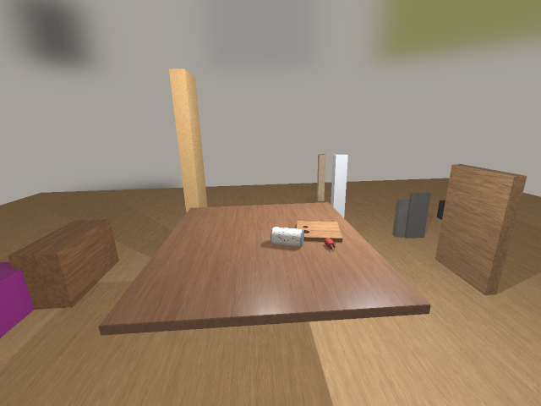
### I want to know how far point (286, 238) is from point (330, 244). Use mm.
166

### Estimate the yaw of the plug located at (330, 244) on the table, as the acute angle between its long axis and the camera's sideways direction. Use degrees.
79

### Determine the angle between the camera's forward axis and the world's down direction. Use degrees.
74

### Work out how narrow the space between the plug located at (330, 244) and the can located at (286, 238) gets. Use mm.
79

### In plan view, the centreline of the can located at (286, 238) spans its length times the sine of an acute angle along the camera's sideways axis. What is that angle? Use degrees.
73

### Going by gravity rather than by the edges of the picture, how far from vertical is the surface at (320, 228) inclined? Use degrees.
90

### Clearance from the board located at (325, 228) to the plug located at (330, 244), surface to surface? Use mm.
16

